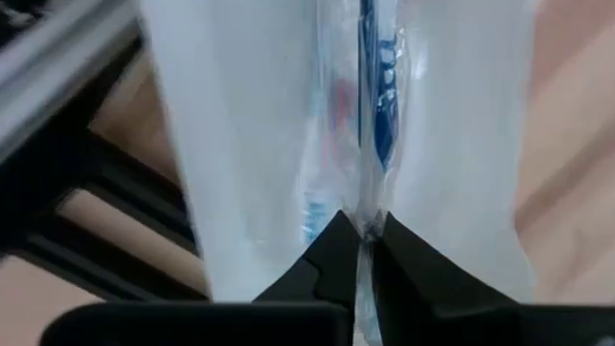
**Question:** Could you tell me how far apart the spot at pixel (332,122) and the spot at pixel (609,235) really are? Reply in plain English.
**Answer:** The actual distance between the spot at pixel (332,122) and the spot at pixel (609,235) is close to 8.6 inches.

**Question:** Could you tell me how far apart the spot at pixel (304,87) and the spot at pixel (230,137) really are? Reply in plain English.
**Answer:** The actual distance between the spot at pixel (304,87) and the spot at pixel (230,137) is close to 1.9 inches.

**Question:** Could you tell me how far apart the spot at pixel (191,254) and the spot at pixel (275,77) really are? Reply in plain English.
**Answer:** The actual distance between the spot at pixel (191,254) and the spot at pixel (275,77) is close to 4.7 inches.

